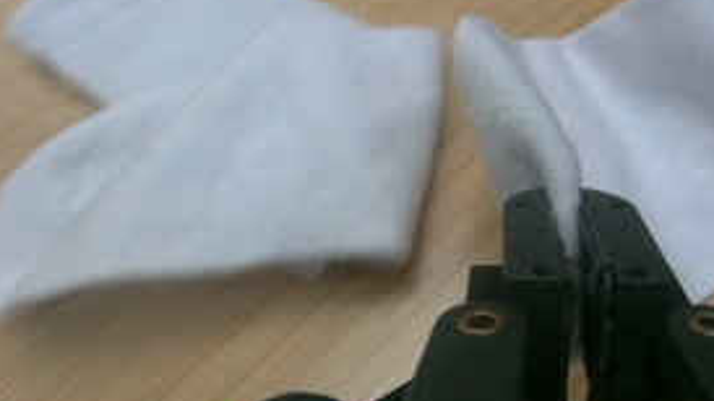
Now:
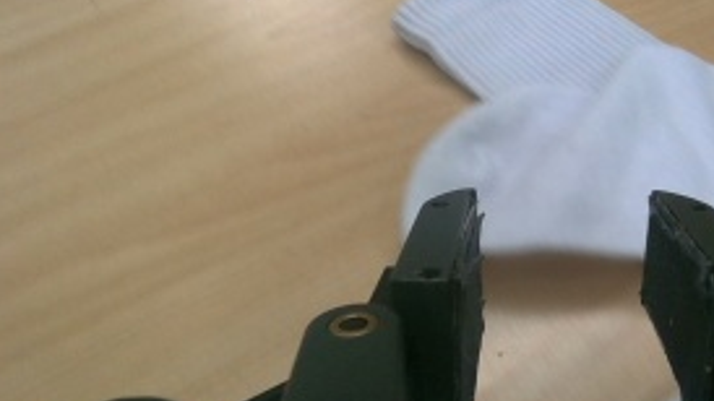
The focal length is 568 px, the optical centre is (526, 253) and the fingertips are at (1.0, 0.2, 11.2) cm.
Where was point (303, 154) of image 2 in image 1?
out of view
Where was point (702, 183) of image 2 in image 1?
[323, 168]
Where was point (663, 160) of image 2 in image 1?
[278, 150]
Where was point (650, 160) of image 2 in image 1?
[260, 152]
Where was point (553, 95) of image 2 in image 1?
[180, 92]
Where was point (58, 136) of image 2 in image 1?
out of view
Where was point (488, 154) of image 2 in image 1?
[96, 177]
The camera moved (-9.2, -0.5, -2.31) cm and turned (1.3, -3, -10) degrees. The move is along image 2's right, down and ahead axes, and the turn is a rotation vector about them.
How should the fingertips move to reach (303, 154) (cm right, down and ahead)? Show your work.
Same point in image 1: out of view, so can't triangulate
Depth ≈ 18.9 cm
Right of the camera = (x - centre x) · depth / focal length = (303 - 526) · 18.9 / 568 = -7.4 cm
Down from the camera = (y - centre y) · depth / focal length = (154 - 253) · 18.9 / 568 = -3.3 cm
From the fingertips = (right, down, depth) - fingertips = (-7.4, -3.3, 18.9) - (1.0, 0.2, 11.2) = (-8.4, -3.5, 7.7) cm
Between the fingers? no
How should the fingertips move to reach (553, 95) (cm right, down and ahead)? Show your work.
Same point in image 1: (180, 92)
Lens distortion: small
Corrected for the turn = (180, 92) rotated by (-1.3, 3, 10) degrees = (252, 57)
Disparity in x = 252 - 553 = -301 px
Pixels from centre = 252 - 526 = -274 px
Depth = (focal length · move right - pixels from centre · move ahead) / disparity = (568 · (-9.2) - (-274) · (-2.31)) / (-301) = (-5225.6 - 632.94) / (-301) = -5858.54 / (-301) = 19.5 cm
Right of the camera = (x - centre x) · depth / focal length = (553 - 526) · 19.5 / 568 = 0.9 cm
Down from the camera = (y - centre y) · depth / focal length = (95 - 253) · 19.5 / 568 = -5.4 cm
From the fingertips = (right, down, depth) - fingertips = (0.9, -5.4, 19.5) - (1.0, 0.2, 11.2) = (-0.1, -5.6, 8.3) cm
Between the fingers? no
